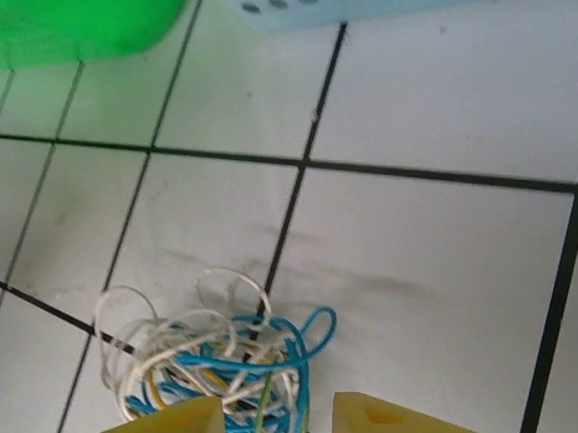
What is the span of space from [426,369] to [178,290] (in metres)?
0.116

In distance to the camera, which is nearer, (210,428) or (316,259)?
(210,428)

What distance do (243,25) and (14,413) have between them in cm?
24.5

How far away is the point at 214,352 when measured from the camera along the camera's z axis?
171 millimetres

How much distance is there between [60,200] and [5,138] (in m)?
0.113

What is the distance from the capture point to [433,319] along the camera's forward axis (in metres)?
0.159

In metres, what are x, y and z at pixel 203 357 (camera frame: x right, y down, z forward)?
(-0.027, 0.045, 0.154)

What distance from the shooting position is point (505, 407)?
0.141 metres

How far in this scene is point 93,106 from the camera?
1.000 feet

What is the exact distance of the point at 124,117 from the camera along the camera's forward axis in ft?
0.929

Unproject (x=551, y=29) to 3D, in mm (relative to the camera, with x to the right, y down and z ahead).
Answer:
(86, -61, 167)

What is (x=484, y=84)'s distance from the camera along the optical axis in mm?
173

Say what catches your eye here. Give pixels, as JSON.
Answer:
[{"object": "cables", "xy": [216, 370]}]

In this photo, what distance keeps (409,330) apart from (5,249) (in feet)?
0.904

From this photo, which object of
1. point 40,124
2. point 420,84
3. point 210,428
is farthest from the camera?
point 40,124

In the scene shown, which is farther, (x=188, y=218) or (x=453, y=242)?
(x=188, y=218)

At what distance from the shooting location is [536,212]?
0.500 ft

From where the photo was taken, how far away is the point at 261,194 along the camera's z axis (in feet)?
0.695
